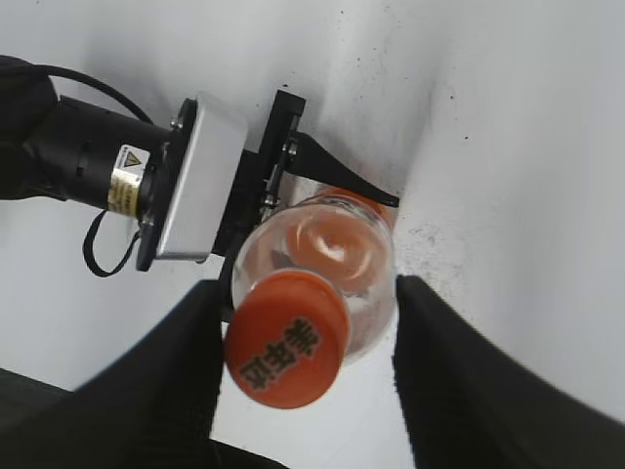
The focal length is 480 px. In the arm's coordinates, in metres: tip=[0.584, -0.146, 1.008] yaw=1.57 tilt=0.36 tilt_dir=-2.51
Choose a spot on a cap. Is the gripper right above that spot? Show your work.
Cap: at (287, 339)
Spot straight below the gripper: (310, 316)
Gap right in the picture: about -0.005 m
Gap up in the picture: about -0.004 m
Picture right, in the arm's axes = (cos(yaw), sin(yaw)) = (cos(1.57), sin(1.57)) = (0.001, 1.000)
Picture up, in the arm's axes = (-sin(yaw), cos(yaw)) = (-1.000, 0.001)
Move = gap right * picture right + gap up * picture up = -0.005 * (0.001, 1.000) + (-0.004) * (-1.000, 0.001) = (0.004, -0.005) m
New position = tip + move = (0.584, -0.146) + (0.004, -0.005) = (0.588, -0.151) m
Distance to move = sqrt(0.004^2 + (-0.005)^2) = 0.006 m
Lined up (within 0.02 m)? 0.006 < 0.02, so yes
